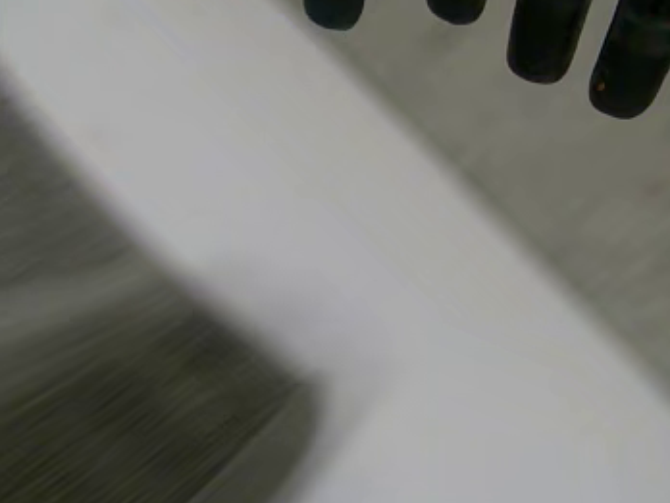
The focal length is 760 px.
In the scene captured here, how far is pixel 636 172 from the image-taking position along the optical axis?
22.77 inches

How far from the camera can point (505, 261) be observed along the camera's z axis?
0.61 metres

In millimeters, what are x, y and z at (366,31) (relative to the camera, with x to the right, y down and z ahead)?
(26, -179, 629)

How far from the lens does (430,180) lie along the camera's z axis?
619 millimetres

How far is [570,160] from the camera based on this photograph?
59.4 centimetres

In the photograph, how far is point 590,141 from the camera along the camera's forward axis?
586 mm

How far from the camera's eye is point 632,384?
60.2cm

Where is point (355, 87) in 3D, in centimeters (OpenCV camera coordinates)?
(1.6, -13.6, 64.0)

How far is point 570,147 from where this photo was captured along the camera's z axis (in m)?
0.59

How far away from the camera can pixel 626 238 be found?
593 mm

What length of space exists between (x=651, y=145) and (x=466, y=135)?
5.41 inches

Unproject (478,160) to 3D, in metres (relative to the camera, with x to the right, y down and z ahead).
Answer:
(0.115, -0.072, 0.620)

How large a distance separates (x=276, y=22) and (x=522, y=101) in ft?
0.69

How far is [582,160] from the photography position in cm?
59.0
